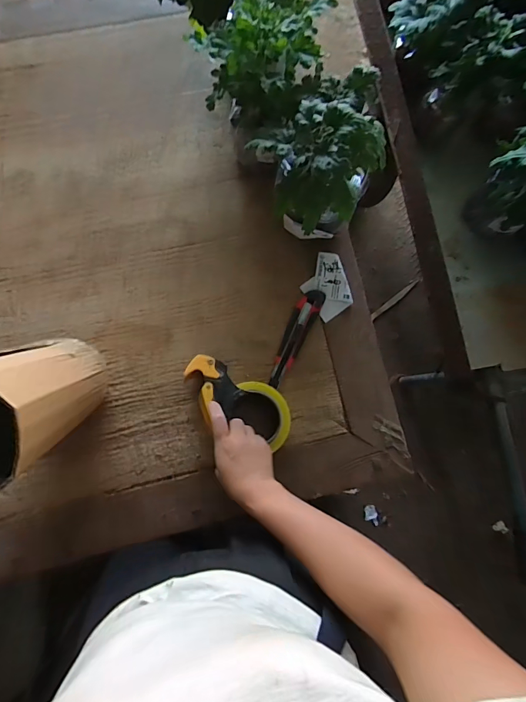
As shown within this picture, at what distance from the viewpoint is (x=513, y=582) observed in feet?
4.223

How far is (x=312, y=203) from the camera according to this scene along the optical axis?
495 mm

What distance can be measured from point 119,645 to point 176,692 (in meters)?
0.086

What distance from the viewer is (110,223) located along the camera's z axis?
657 mm

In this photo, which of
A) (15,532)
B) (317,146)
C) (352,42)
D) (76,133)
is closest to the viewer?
(317,146)

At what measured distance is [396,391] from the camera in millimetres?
1357

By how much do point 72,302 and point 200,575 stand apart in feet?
1.575

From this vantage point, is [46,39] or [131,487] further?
[46,39]

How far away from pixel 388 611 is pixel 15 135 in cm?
87.2

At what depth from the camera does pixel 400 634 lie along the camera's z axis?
317 millimetres

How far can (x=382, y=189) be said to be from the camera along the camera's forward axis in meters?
1.125

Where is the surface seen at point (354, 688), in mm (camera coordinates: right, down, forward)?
(44, 163, 188)

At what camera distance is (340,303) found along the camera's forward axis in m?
0.655

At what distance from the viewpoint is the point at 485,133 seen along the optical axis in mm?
1054

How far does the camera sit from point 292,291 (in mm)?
655

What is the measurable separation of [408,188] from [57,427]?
34.01 inches

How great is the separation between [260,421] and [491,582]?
1335 millimetres

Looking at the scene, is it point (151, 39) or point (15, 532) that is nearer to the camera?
point (15, 532)

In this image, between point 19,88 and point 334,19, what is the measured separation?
1.208 metres

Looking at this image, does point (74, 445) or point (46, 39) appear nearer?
point (74, 445)

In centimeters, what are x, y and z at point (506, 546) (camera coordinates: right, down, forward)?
(80.9, 65.0, 128.9)

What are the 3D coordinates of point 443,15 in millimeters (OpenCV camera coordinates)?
(332, -616, 701)

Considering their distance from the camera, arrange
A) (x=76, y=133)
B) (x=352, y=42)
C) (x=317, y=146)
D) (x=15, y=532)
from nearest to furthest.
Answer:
(x=317, y=146) < (x=15, y=532) < (x=76, y=133) < (x=352, y=42)
